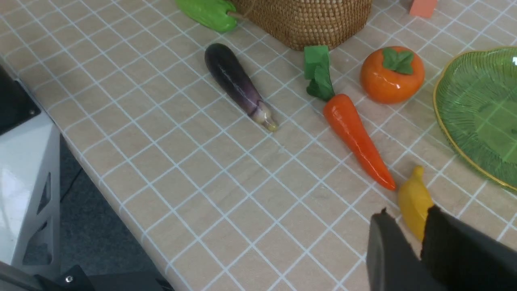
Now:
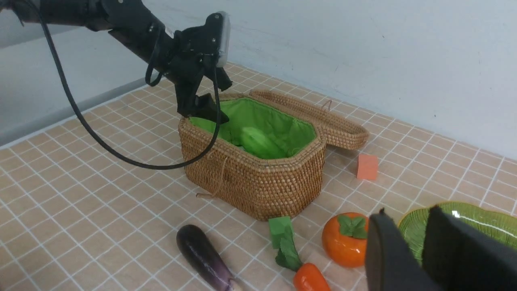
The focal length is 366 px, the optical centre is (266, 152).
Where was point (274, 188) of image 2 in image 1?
[315, 11]
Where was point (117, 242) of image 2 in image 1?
[143, 54]
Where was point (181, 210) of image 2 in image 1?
[209, 30]
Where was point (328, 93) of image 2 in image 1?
out of view
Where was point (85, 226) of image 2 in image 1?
[109, 36]
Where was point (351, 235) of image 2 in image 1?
[394, 69]
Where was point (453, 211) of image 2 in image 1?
[514, 58]
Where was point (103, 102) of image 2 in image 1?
out of view
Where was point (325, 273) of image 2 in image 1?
[357, 106]
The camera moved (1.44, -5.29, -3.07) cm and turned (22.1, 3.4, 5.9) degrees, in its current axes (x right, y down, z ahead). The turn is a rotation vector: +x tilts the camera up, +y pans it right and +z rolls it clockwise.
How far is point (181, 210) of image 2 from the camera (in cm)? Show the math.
In image 1: (209, 30)
Lens distortion: small
Corrected for the turn = (209, 30) rotated by (-22.1, -3.4, -5.9) degrees = (185, 182)
Disparity in y = 182 - 210 = -28 px
Pixels from centre = 182 - 152 = 30 px
Depth = (focal length × move down - pixels from centre × move ahead) / disparity = (366 × (-5.29) - 30 × (-3.07)) / (-28) = (-1936.14 - (-92.1)) / (-28) = -1844.04 / (-28) = 65.9 cm
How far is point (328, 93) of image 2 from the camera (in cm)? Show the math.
In image 1: out of view, so can't triangulate
Depth by eye ≈ 102.2 cm
